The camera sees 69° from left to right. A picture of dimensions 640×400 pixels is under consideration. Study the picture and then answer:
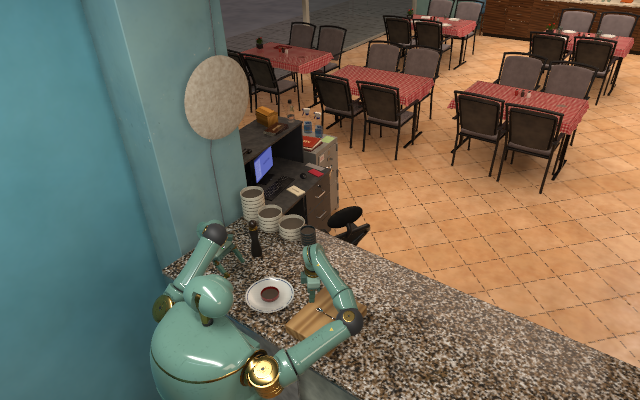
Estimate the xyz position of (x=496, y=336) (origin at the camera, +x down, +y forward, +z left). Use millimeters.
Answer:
(546, 1852, -706)

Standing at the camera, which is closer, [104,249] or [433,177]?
[104,249]

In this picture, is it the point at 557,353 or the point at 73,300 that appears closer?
the point at 557,353

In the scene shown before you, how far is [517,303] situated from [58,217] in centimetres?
335.3

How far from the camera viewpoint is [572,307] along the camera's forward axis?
12.198 ft

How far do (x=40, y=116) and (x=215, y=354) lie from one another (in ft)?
3.993

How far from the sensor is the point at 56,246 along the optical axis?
2.073 m

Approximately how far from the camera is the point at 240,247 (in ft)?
7.845

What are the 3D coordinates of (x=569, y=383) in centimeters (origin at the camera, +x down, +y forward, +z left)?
(66.0, 166.5, -89.7)

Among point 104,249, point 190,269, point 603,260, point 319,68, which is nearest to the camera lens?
point 190,269

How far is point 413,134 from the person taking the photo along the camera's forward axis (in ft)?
20.047

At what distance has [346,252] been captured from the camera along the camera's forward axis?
232.4 centimetres

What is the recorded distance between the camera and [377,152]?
607.5 centimetres

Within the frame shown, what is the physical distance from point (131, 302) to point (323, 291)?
3.788 feet

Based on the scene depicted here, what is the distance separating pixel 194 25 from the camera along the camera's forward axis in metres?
1.995

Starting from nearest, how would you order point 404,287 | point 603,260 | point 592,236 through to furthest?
point 404,287 < point 603,260 < point 592,236

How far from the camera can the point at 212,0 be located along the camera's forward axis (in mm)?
2029

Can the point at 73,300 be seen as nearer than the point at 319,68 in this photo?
Yes

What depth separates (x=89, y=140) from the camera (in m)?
2.043

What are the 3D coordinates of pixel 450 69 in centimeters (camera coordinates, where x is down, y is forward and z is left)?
(-247.1, 876.6, -247.1)

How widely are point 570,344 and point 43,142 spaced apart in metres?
2.254

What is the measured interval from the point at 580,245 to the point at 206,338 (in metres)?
4.033

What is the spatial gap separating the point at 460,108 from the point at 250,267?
379.5 centimetres
